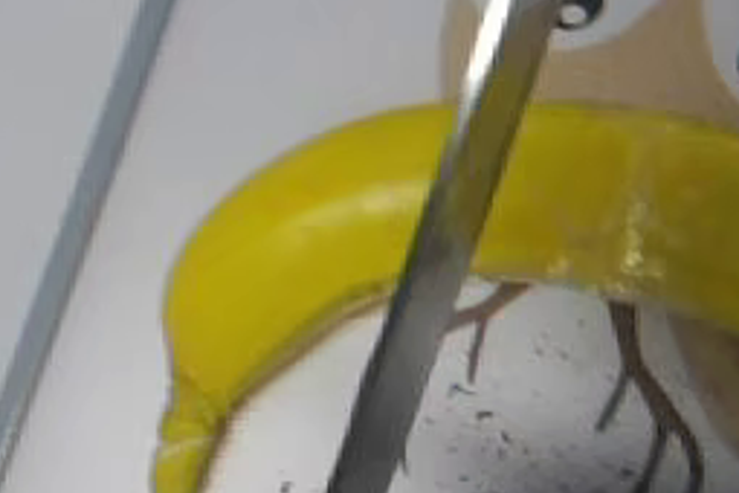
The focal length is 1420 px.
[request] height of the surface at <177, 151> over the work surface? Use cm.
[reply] It's 0.0 centimeters up.
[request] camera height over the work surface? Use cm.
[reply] The camera is at 29.1 centimeters.
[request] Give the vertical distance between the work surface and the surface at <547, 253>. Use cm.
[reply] It's 2.9 centimeters up.
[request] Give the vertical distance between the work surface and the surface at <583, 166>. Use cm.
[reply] It's 3.2 centimeters up.
